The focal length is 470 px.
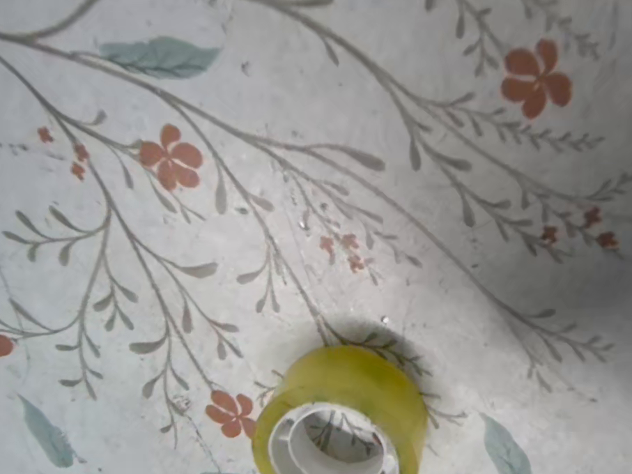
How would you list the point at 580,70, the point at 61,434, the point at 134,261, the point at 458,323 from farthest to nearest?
the point at 61,434
the point at 134,261
the point at 458,323
the point at 580,70

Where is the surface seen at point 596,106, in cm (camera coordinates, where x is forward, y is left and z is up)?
(9.2, -5.9, 2.6)

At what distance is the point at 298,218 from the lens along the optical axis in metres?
0.12

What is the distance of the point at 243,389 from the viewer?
0.490 ft

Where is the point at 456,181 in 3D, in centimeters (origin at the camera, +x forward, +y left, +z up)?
(10.7, -3.3, 1.2)

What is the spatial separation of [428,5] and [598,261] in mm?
66

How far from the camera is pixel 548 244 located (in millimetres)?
104

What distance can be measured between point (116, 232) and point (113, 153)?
0.068 ft

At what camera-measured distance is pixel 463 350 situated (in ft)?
0.39

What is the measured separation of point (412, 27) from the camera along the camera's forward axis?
0.10 m

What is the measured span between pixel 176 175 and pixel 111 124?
0.74 inches

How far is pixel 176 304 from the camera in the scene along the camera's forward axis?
0.482ft

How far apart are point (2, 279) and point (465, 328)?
139mm

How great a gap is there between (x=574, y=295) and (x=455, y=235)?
3.3cm

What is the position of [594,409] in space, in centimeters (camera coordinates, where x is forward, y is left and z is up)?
(11.2, -7.6, -4.4)

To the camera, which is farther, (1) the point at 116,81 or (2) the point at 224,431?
(2) the point at 224,431

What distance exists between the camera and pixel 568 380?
0.11 m

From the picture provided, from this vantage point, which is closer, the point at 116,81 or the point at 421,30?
the point at 421,30

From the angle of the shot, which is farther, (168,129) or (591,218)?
(168,129)

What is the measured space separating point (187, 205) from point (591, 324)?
0.11 m

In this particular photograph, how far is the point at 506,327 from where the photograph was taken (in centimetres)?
11.4

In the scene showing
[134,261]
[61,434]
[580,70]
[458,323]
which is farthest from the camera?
[61,434]

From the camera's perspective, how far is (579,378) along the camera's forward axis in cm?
11.1
